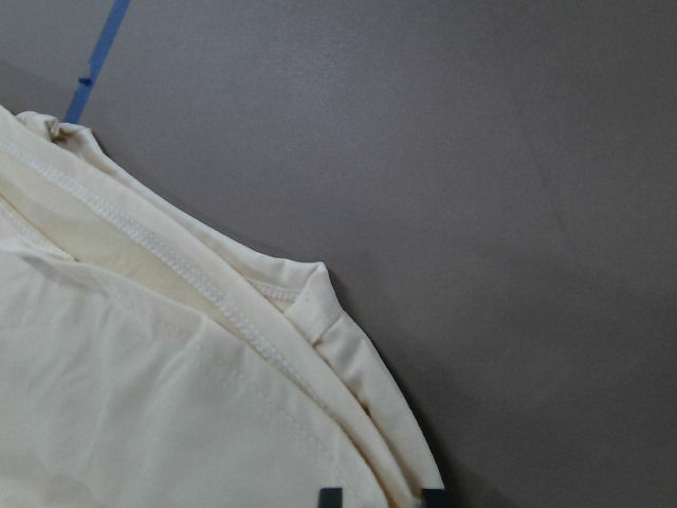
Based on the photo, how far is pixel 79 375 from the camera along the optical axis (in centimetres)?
22.9

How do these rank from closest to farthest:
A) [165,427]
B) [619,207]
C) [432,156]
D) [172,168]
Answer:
[619,207]
[432,156]
[165,427]
[172,168]

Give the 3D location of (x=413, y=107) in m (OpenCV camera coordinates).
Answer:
(0.028, -0.056, 0.190)

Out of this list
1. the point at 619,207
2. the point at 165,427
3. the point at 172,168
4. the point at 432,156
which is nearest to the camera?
the point at 619,207

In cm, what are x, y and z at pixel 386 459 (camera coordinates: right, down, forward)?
(1.6, 7.2, 17.0)

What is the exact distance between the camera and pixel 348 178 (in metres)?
0.197

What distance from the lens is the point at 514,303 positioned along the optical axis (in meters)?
0.170

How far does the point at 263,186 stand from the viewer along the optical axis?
0.211 m

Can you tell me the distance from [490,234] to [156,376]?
15.1 cm

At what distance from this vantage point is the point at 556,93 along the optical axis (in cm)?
17.1

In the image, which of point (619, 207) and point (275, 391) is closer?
point (619, 207)

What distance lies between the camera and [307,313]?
0.627ft

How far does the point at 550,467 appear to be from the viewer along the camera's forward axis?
0.160m

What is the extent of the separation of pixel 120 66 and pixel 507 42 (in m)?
0.189

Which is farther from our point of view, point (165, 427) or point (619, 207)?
point (165, 427)

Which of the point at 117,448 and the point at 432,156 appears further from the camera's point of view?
the point at 117,448

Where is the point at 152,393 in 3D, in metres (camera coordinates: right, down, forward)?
(-0.081, 0.061, 0.211)

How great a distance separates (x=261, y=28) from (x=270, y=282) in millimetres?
115

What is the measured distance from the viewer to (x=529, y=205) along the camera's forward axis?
171 millimetres

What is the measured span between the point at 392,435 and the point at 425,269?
0.199 feet

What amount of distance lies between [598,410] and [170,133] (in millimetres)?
210

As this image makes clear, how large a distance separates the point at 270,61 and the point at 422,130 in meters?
0.079

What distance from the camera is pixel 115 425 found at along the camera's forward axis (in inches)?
8.54
